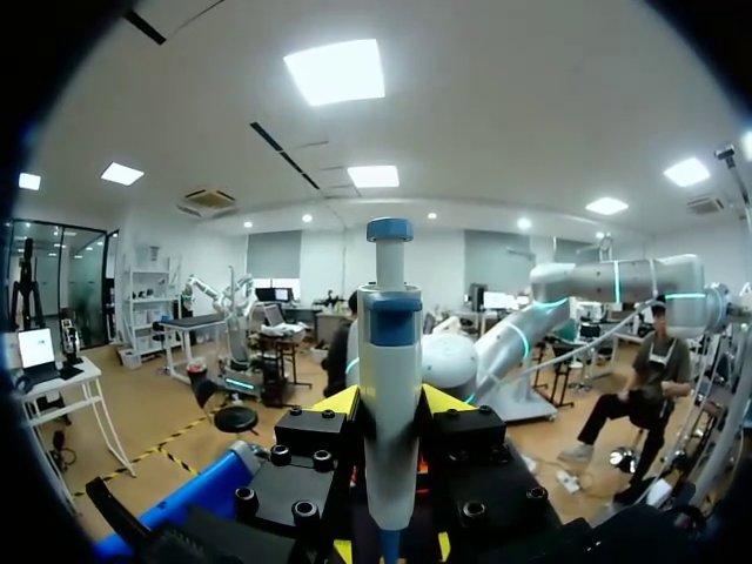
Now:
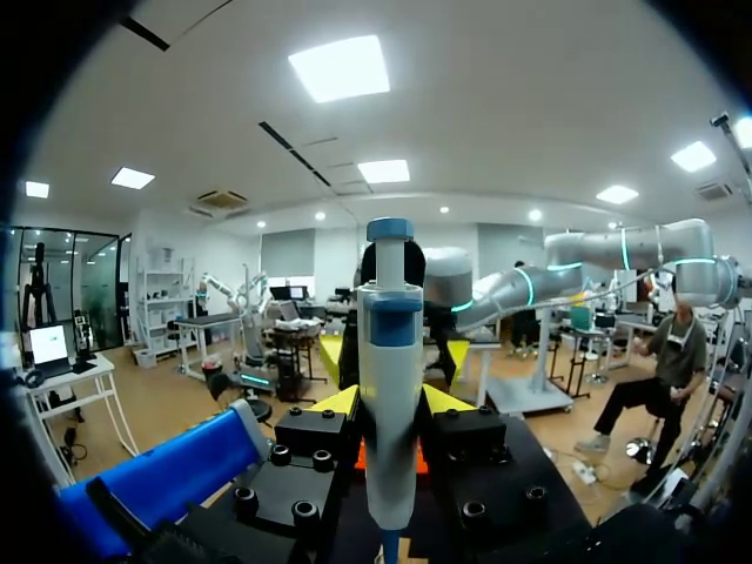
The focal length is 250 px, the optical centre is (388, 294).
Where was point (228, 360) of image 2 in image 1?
[213, 362]
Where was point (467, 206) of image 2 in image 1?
[455, 212]
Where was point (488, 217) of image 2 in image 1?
[476, 225]
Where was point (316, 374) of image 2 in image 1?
[301, 379]
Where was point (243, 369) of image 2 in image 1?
[228, 373]
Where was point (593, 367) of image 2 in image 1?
[578, 376]
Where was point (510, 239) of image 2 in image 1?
[497, 247]
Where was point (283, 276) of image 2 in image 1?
[269, 278]
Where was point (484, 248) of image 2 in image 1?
[471, 254]
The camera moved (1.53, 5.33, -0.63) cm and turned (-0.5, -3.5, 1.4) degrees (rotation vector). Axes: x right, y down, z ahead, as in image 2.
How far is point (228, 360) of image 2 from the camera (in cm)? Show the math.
In image 1: (213, 362)
Lens distortion: too large to triangulate
Depth by eye ≈ 279.4 cm
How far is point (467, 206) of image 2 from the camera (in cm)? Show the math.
In image 1: (455, 212)
Lens distortion: too large to triangulate
Depth by eye ≈ 406.2 cm
